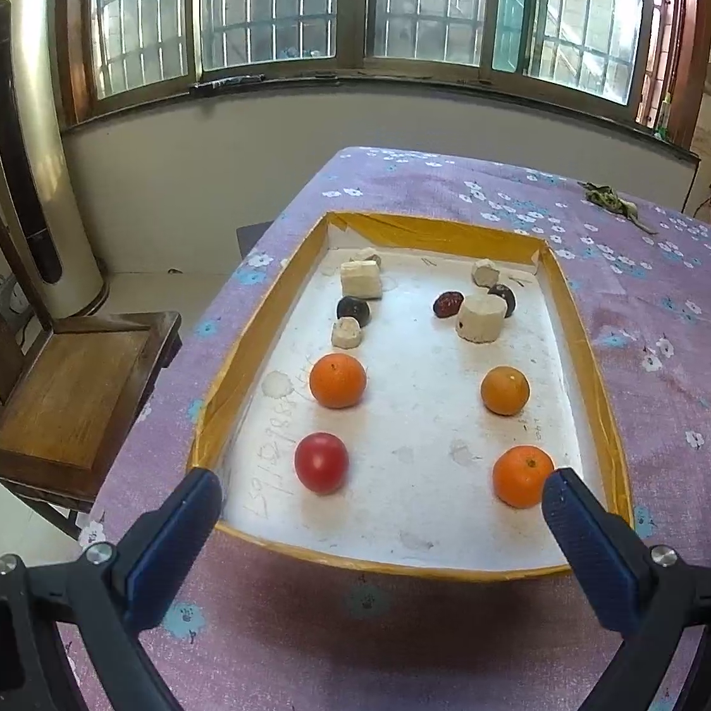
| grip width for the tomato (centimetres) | 2.8 |
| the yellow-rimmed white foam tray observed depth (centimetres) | 20.1 |
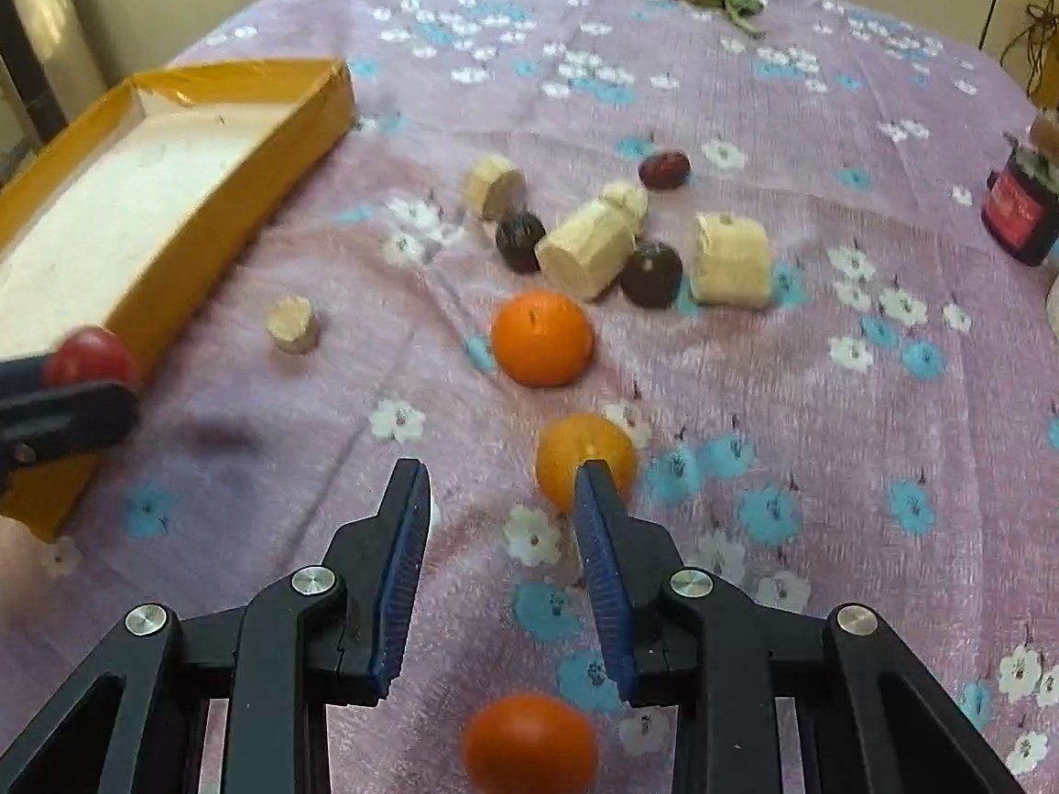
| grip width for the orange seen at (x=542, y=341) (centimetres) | 3.6 |
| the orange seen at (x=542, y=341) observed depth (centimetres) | 19.0 |
